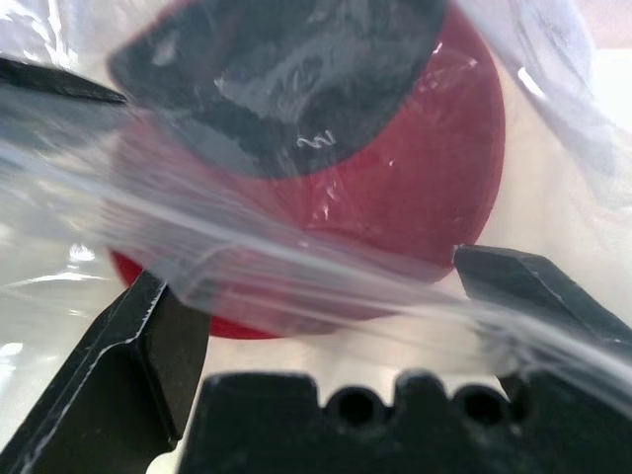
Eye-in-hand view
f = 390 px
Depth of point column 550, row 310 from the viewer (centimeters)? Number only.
6.5
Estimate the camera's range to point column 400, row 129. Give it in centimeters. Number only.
15.6
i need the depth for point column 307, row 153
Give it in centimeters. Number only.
15.8
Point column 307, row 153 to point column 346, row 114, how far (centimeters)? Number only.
2.3
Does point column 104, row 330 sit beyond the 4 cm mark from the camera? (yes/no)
Yes
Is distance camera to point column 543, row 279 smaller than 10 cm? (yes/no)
Yes
